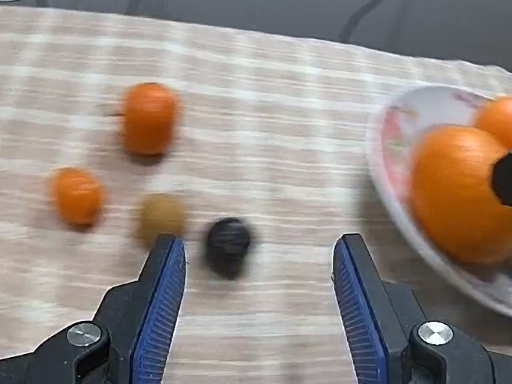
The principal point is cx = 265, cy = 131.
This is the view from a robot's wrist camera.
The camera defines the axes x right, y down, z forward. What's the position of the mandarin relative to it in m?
(-0.054, -0.005, 0.224)
